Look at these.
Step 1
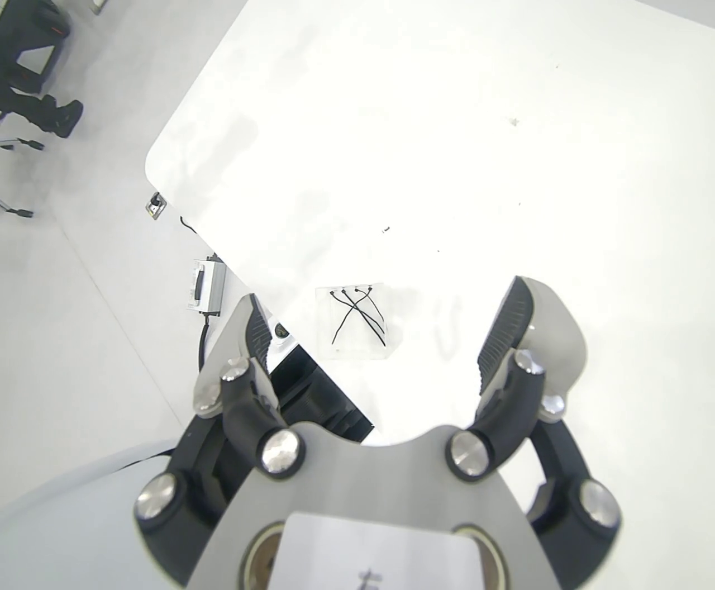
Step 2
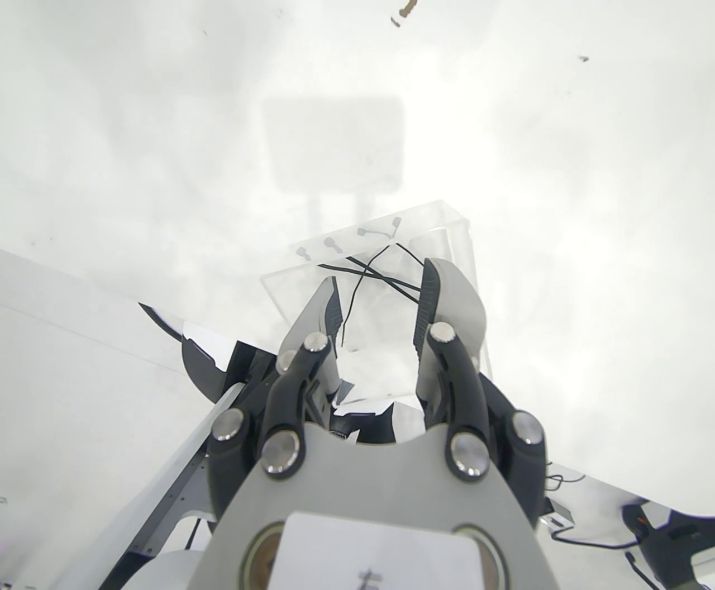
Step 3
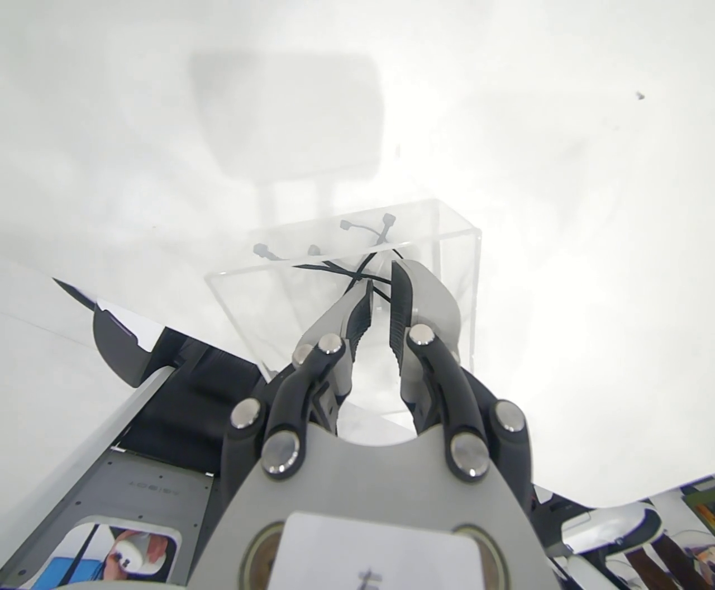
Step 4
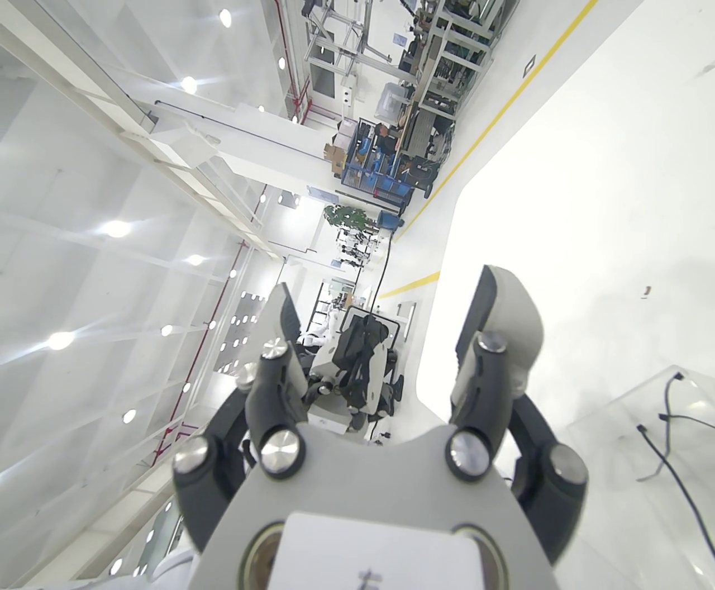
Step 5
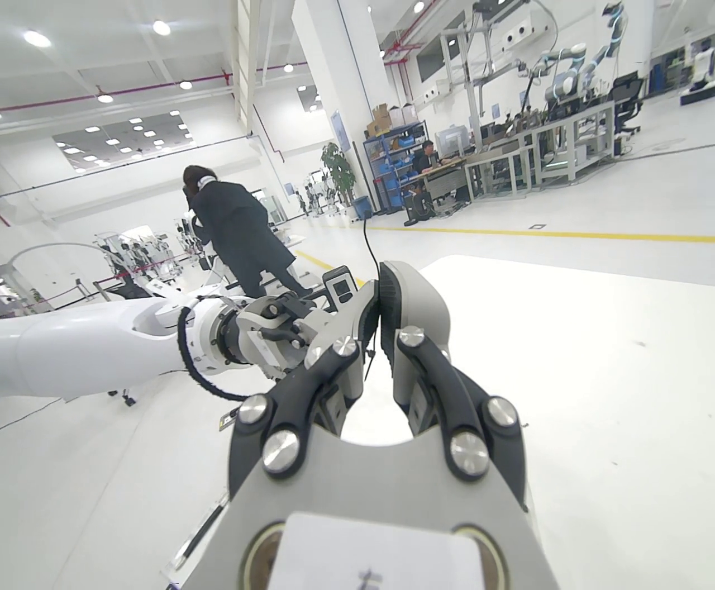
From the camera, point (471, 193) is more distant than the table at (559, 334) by 355.9cm.
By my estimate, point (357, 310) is 10.2cm from the camera.
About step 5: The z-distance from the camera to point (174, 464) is 129.0cm.
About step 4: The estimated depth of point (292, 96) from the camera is 606.2cm.
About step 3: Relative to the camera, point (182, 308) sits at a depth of 13.8cm.
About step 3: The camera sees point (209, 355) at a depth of 50.8cm.
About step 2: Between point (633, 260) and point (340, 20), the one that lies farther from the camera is point (633, 260).
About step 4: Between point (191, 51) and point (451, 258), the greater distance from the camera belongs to point (191, 51).
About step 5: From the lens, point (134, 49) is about 446.2cm away.
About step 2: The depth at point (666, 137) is 11.6cm.
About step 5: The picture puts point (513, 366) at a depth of 37.4cm.
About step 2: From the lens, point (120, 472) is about 156.0cm away.
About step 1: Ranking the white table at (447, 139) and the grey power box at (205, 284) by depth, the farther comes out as the grey power box.
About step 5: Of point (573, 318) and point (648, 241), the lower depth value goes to point (573, 318).
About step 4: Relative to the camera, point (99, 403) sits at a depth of 429.1cm.
